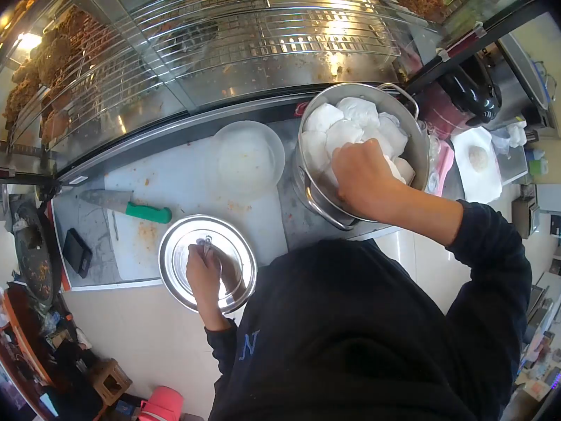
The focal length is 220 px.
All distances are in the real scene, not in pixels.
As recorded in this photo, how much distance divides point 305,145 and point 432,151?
332mm

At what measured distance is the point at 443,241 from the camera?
193 mm

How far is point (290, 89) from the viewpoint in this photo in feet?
1.05

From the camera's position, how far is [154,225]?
17.15 inches

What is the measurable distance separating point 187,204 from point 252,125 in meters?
0.21

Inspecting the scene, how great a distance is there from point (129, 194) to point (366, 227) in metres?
0.56

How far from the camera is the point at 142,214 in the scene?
41.0cm

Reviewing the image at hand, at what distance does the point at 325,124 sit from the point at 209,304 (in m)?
0.36

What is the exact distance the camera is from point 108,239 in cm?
44.3

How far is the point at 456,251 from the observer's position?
0.626 feet

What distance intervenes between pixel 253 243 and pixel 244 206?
7.9 cm

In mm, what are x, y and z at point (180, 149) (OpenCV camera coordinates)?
(-225, -136, 438)

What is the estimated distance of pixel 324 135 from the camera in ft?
1.05

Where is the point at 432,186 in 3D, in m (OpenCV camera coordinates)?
(0.342, -0.053, 0.398)

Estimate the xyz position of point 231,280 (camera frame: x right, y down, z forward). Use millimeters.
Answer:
(-106, 151, 444)

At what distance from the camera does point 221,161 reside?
441 millimetres

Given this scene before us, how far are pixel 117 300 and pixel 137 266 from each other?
128.9 centimetres

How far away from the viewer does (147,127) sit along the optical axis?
31.0 cm
